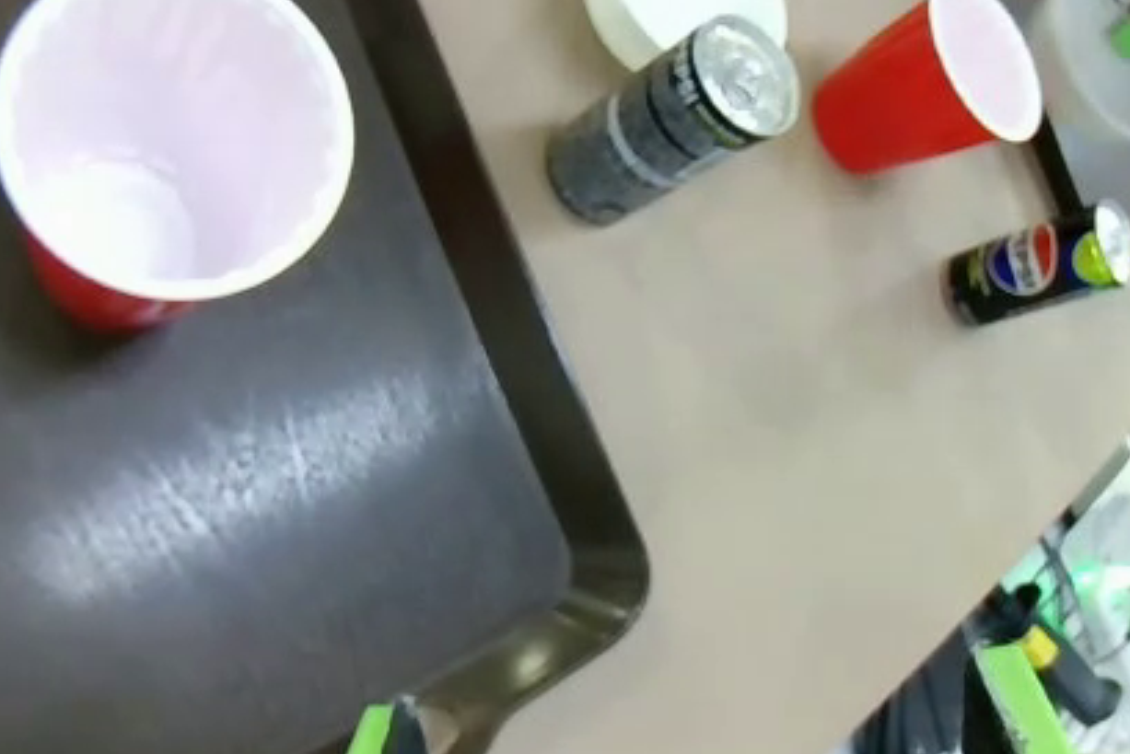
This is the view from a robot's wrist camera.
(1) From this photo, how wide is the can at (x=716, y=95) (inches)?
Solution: 1.8
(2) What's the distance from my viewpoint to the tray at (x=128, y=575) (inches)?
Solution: 11.6
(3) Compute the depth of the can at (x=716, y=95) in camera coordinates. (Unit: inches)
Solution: 14.2
